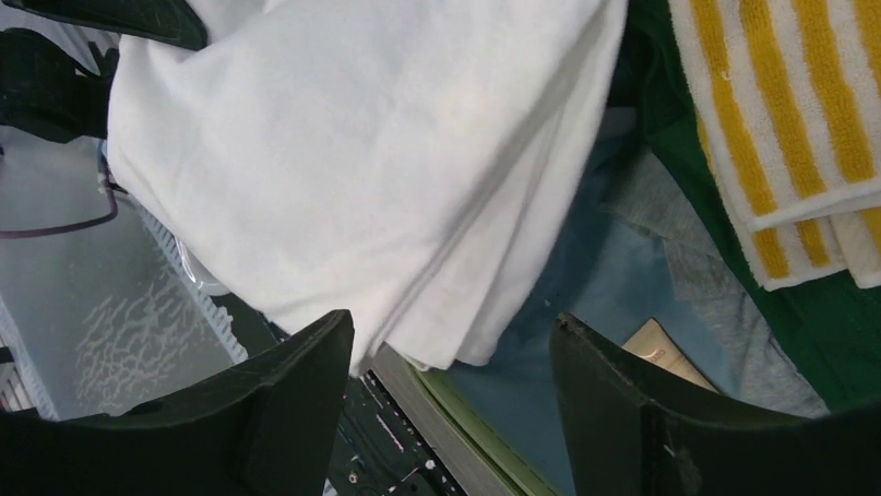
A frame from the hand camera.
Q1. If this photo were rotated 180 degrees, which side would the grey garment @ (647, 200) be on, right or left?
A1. Left.

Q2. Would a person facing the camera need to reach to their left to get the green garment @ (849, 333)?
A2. Yes.

